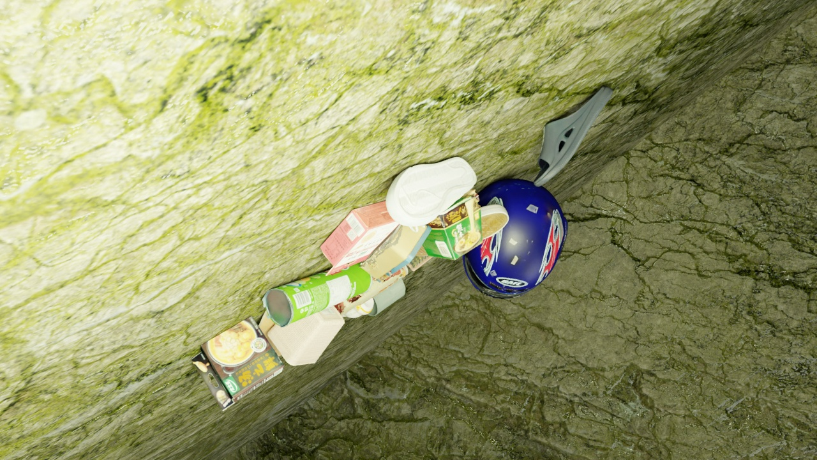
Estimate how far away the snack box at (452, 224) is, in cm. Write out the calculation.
Edge pixels: (423, 248), (480, 207)
Physical span parallel to the image plane ~ 13.1 cm
Span in the image = sqrt((480 - 423)**2 + (248 - 207)**2) = 70 px
Focal length ~ 590 px
Depth = focal length * physical span / span in the image = 590 * 13.1 / 70 = 110.4 cm
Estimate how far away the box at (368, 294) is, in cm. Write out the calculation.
Edge pixels: (338, 311), (406, 268)
Physical span parallel to the image plane ~ 17.8 cm
Span in the image = sqrt((406 - 338)**2 + (311 - 268)**2) = 80 px
Depth = focal length * physical span / span in the image = 590 * 17.8 / 80 = 131.3 cm
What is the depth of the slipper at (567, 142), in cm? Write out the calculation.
Edge pixels: (601, 87), (537, 186)
Physical span parallel to the image plane ~ 25.6 cm
Span in the image = sqrt((601 - 537)**2 + (186 - 87)**2) = 118 px
Depth = focal length * physical span / span in the image = 590 * 25.6 / 118 = 128.0 cm
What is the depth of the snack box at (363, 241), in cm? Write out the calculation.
Edge pixels: (387, 210), (327, 273)
Physical span parallel to the image plane ~ 14.6 cm
Span in the image = sqrt((387 - 327)**2 + (273 - 210)**2) = 87 px
Depth = focal length * physical span / span in the image = 590 * 14.6 / 87 = 99.0 cm
